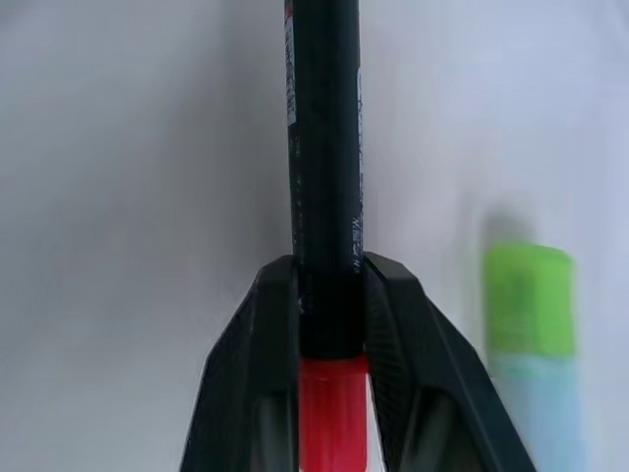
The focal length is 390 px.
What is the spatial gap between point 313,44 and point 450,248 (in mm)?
78

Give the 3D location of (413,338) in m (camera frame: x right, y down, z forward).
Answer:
(0.017, 0.017, 0.064)

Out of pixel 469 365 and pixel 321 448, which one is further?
pixel 321 448

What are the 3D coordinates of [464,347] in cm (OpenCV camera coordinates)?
(2.6, 1.9, 6.4)

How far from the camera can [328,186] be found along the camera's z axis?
83mm

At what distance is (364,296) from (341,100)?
4.2 cm

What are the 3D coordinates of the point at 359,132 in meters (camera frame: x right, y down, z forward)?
(0.011, -0.023, 0.086)

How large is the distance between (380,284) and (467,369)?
2.2cm

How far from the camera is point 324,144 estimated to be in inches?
3.23

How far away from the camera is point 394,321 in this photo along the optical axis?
6.7 centimetres

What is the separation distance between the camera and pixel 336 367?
0.087m

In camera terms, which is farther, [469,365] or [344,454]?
[344,454]

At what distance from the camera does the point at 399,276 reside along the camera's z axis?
0.078 metres

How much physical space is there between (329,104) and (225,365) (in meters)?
0.055

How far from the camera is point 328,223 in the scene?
0.084m

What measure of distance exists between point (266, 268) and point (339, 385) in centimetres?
3.1

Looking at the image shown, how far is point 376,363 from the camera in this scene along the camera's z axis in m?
0.074

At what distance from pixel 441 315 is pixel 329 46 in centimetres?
5.7

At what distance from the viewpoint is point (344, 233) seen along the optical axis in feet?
0.279

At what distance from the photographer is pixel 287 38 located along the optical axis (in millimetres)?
83
